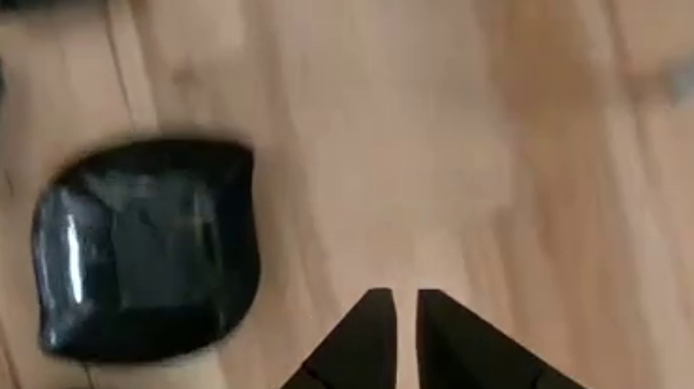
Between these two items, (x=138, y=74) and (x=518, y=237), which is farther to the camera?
(x=138, y=74)

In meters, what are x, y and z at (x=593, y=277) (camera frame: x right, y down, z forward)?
(0.093, 0.031, 0.228)

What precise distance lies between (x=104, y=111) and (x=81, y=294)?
0.08 m

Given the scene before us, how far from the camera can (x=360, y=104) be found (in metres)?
0.24

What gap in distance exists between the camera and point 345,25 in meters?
0.24

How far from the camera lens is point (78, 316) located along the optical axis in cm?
23.4

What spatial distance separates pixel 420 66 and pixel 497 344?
0.17m

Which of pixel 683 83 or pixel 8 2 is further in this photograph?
pixel 8 2

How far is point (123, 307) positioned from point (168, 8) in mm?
121

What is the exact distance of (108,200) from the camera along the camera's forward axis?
0.23 metres

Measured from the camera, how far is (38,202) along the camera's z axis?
235 mm

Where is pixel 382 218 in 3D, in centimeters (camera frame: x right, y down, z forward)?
(1.4, 1.0, 23.9)

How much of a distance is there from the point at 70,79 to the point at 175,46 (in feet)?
0.16

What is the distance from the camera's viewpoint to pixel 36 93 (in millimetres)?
259

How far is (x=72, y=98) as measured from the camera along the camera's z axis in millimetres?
257

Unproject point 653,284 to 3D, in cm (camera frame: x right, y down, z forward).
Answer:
(11.4, 3.4, 22.5)

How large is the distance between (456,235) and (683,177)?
85mm

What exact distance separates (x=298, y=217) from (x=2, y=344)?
145 millimetres

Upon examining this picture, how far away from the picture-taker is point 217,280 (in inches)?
9.14

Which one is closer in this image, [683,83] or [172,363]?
[683,83]

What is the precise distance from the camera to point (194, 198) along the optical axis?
0.761ft
